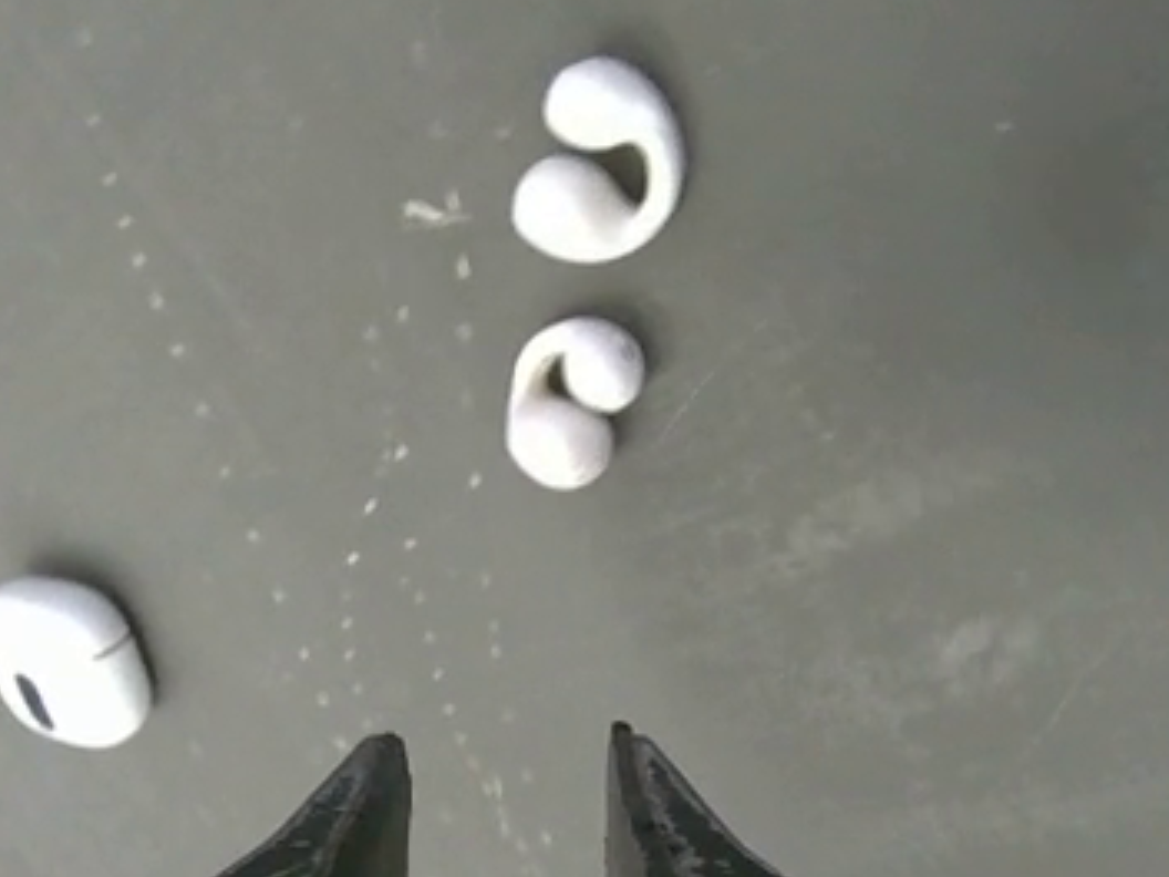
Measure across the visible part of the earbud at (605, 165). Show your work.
True span: about 2.8 cm
Opposite edges: (575, 261), (636, 71)
Apparent span = sqrt((636 - 575)^2 + (261 - 71)^2) = 200 px
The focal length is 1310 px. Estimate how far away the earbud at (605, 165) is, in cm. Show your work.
Distance = focal length * true span / apparent span = 1310 * 2.8 / 200 = 18.3 cm
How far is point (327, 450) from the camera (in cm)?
26.3
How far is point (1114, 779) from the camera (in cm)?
19.1
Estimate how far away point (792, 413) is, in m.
0.196
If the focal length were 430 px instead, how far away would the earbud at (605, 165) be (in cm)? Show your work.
Distance = focal length * true span / apparent span = 430 * 2.8 / 200 = 6.0 cm
